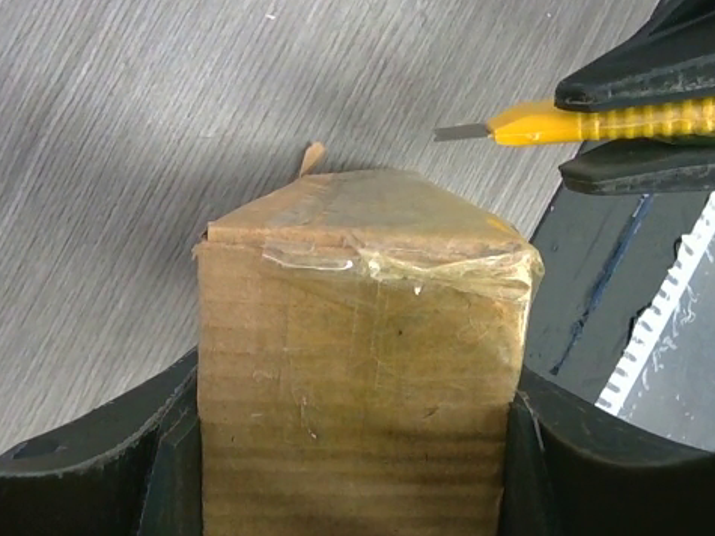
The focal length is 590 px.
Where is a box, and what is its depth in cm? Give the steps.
Pixel: (366, 298)
Edges: (199, 396), (512, 396)
Size in pixels = 512 - 199 = 313 px
Real size ~ 4.9 cm
Distance from the camera = focal length * real size / size in pixels = 590 * 4.9 / 313 = 9.2 cm
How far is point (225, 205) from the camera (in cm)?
25.2
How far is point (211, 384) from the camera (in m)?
0.09
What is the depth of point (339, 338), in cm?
9.0
